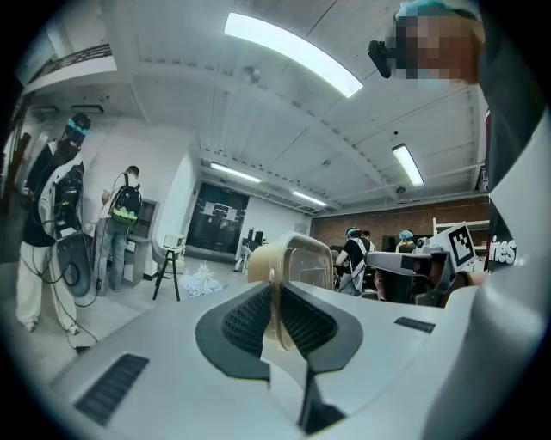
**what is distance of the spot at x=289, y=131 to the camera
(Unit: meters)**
approximately 2.07 meters

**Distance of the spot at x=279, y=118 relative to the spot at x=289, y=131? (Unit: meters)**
approximately 0.33 meters

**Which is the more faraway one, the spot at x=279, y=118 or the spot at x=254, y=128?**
the spot at x=254, y=128

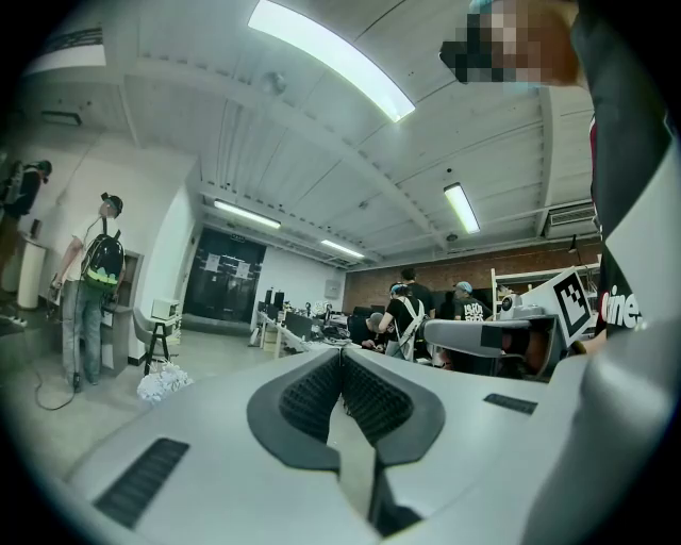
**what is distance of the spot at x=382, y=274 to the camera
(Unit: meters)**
approximately 5.37 meters

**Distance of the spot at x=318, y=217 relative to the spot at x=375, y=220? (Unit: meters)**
approximately 1.25 meters

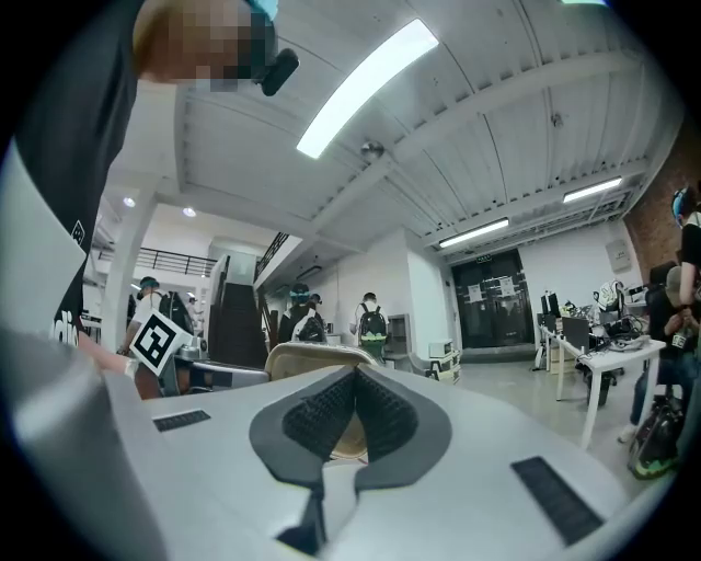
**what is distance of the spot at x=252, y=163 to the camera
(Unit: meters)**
approximately 1.60 meters

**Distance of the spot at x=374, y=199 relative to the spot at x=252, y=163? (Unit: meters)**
approximately 1.77 meters

